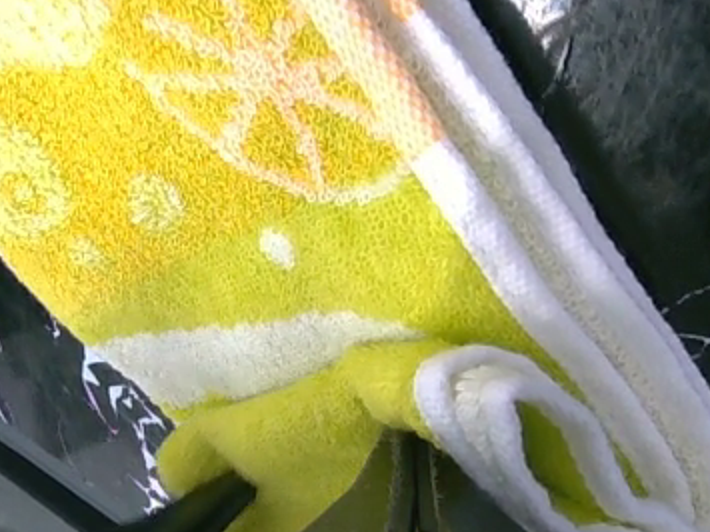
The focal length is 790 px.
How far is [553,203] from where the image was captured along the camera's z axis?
4.01 inches

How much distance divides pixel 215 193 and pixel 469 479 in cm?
6.3

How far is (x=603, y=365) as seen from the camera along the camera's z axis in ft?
0.348

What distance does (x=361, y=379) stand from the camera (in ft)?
0.427

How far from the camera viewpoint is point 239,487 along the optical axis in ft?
0.563

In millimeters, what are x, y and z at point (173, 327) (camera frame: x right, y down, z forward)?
(-37, 13, 163)

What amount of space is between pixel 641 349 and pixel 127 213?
96mm

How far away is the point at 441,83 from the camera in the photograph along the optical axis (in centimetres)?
10.2

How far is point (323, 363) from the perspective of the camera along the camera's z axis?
144mm

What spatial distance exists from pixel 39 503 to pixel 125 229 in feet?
0.696

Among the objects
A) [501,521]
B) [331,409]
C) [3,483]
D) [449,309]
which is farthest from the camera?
[3,483]

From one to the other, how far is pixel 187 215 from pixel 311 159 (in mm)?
33

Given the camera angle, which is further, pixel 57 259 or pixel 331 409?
pixel 57 259

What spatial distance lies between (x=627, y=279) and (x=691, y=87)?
0.026 m

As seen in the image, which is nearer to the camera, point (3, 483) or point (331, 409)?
point (331, 409)

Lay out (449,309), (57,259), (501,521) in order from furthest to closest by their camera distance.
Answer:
(57,259), (449,309), (501,521)

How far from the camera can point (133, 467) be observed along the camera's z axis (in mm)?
252

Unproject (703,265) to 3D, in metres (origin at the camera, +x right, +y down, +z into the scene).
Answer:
(0.048, 0.000, 0.105)

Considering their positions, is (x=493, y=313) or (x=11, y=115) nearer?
(x=493, y=313)

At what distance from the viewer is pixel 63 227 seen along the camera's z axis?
0.535 feet

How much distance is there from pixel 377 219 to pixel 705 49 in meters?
0.049

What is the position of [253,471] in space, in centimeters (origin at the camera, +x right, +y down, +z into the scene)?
(-2.2, 4.4, 16.7)

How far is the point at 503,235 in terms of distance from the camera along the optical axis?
104 millimetres
